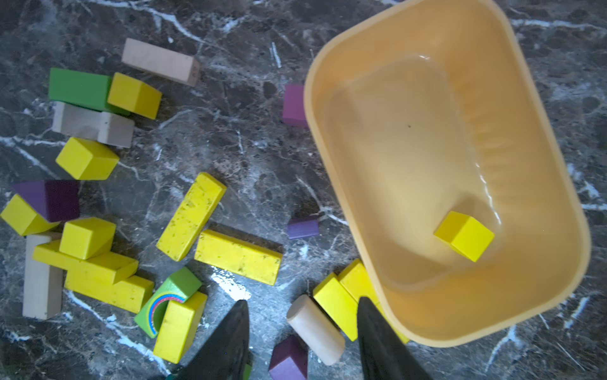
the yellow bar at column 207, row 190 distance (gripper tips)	17.1 centimetres
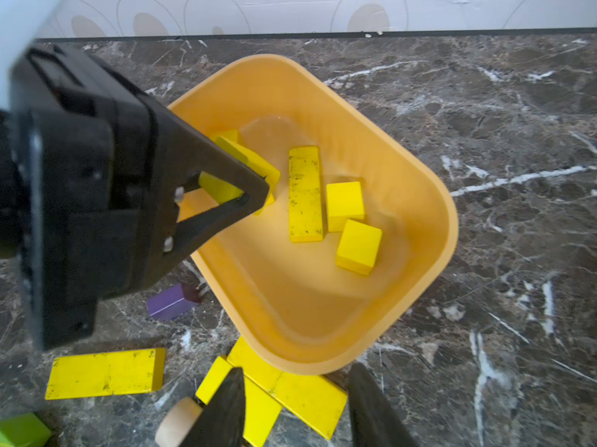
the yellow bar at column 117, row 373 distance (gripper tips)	19.0 centimetres
